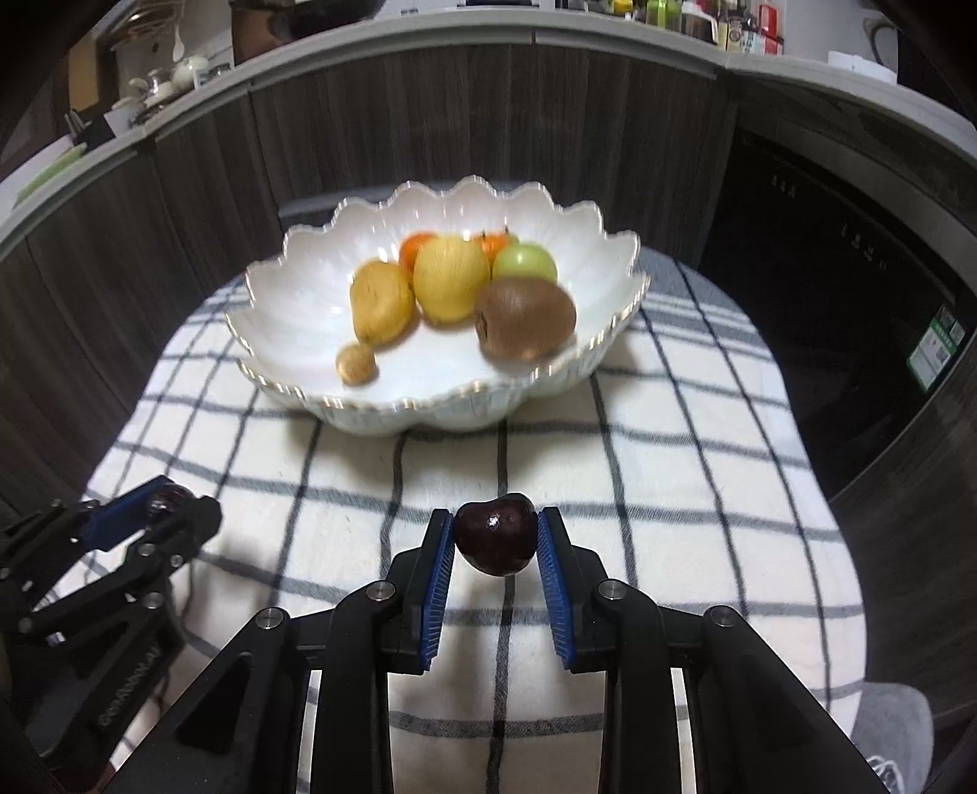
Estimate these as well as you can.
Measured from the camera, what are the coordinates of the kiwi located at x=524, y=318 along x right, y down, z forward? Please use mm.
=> 17, -58, 208
